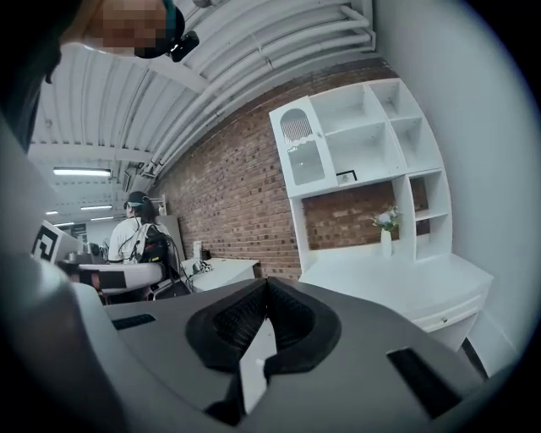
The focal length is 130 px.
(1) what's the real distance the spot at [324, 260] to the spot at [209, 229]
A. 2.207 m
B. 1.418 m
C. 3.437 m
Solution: B.
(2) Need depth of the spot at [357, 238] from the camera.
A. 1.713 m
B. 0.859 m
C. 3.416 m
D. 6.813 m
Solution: B.
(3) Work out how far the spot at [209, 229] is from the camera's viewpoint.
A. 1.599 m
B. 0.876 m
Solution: A.
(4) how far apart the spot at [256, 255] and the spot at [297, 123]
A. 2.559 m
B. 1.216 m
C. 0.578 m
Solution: B.
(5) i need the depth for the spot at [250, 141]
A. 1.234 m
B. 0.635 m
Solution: A.
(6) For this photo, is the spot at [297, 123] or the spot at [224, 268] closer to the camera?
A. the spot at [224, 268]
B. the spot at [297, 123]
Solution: B.
